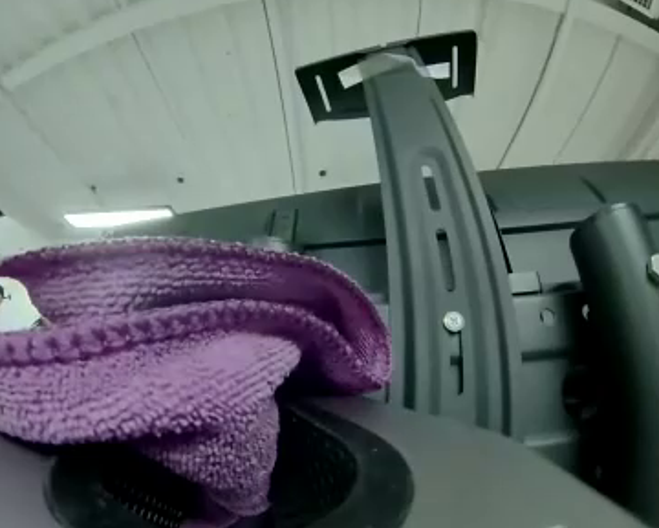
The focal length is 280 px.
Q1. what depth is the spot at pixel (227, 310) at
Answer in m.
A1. 0.069 m

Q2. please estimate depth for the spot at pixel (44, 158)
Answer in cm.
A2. 144.3 cm

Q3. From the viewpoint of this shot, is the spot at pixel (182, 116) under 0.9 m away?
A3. no

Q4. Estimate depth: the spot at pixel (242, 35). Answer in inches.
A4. 41.5 in

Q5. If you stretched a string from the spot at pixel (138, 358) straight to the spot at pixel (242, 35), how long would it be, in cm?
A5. 155.3 cm

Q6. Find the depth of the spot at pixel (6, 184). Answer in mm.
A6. 1588 mm

